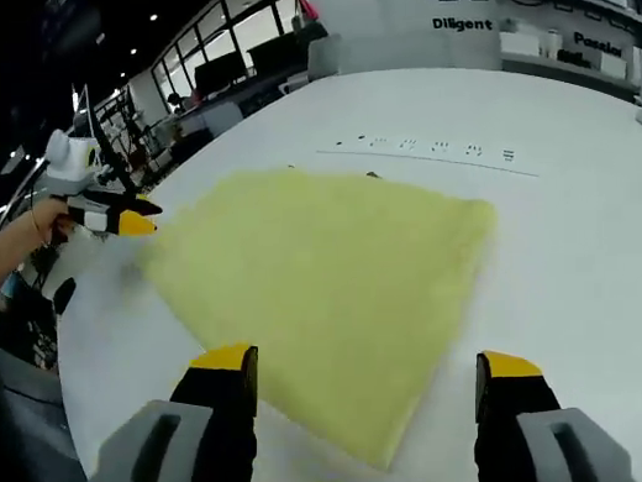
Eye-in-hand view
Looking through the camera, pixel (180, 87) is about 444 cm away.
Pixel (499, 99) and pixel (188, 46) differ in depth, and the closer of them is pixel (499, 99).
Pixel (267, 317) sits 18 cm from the camera.
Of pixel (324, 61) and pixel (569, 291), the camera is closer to pixel (569, 291).
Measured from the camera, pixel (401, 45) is 73 cm away.
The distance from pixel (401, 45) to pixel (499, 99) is 59 cm.
